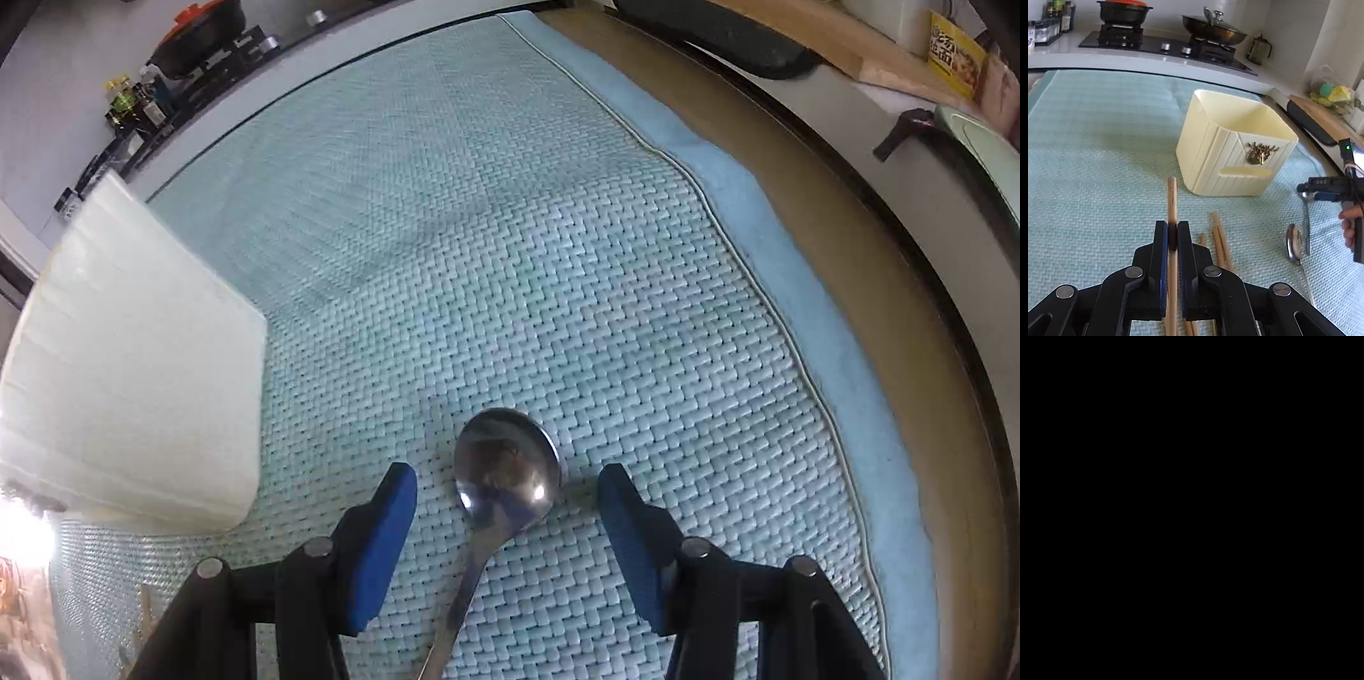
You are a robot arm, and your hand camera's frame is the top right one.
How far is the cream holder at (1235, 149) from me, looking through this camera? About 29.6 cm.
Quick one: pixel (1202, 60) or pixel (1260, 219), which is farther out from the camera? Probably pixel (1202, 60).
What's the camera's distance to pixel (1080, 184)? Depth: 29.4 cm.
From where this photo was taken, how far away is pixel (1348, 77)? 86.5 cm from the camera.
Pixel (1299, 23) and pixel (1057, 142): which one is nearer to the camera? I'd say pixel (1057, 142).
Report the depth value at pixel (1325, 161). Roughly 62.0 cm.
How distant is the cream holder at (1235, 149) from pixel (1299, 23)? Around 110.0 cm.
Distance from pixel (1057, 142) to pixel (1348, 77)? Around 122.4 cm.
